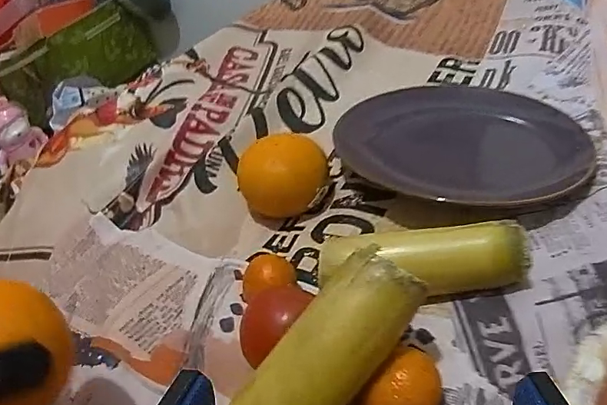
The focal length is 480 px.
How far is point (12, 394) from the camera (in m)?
0.130
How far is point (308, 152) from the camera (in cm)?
30.9
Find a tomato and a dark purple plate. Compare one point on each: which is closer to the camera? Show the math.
Tomato: pixel (270, 314), depth: about 21.6 cm
Dark purple plate: pixel (488, 147), depth: about 33.9 cm
Comparison: 21.6 < 33.9
Answer: tomato
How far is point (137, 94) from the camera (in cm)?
42.4
